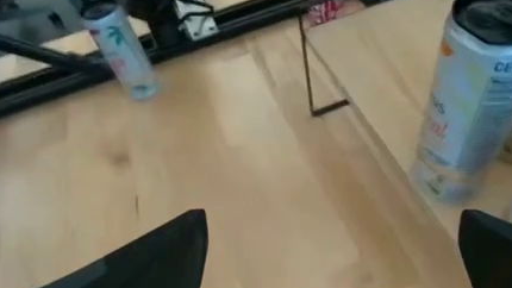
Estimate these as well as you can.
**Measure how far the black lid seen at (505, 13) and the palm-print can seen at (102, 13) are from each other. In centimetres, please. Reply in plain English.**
Straight-line distance, the black lid seen at (505, 13) to the palm-print can seen at (102, 13): 51.0 cm.

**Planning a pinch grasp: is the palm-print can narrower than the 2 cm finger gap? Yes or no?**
No

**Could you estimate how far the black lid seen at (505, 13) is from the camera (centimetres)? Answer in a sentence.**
Along the camera's viewing axis, the black lid seen at (505, 13) is 20.4 cm out.

